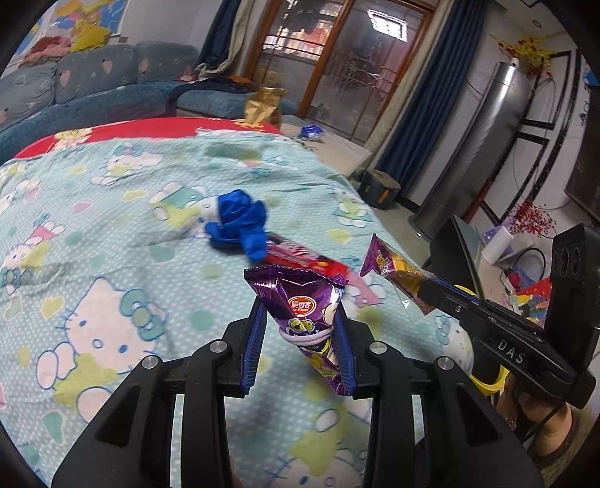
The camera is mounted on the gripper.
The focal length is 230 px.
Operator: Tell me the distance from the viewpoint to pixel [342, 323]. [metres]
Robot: 0.097 metres
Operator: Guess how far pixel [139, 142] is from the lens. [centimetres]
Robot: 28.4 centimetres
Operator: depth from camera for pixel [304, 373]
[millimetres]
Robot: 157 millimetres
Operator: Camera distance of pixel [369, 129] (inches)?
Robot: 81.5 inches
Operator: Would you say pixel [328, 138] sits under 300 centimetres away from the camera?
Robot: yep
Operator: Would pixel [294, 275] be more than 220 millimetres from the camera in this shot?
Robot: nope
